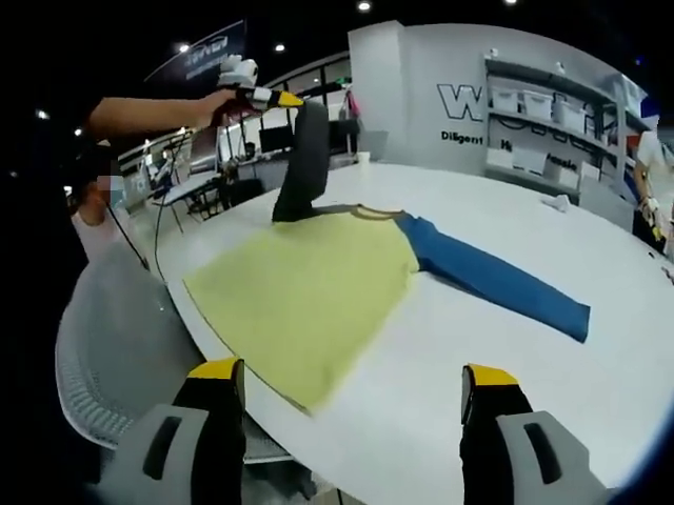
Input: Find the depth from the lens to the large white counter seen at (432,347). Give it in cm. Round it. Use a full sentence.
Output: In camera coordinates, the large white counter seen at (432,347) has a depth of 21 centimetres.
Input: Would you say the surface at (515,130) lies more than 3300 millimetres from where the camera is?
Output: No.
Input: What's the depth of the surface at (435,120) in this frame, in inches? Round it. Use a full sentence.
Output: The camera sees the surface at (435,120) at a depth of 84 inches.
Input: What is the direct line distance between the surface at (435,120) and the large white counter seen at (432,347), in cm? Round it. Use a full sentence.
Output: Measured point to point, the surface at (435,120) and the large white counter seen at (432,347) are 281 centimetres apart.
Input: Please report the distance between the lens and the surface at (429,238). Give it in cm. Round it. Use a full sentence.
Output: The surface at (429,238) lies at roughly 40 centimetres from the camera.
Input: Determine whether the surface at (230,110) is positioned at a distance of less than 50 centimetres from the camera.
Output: Yes.
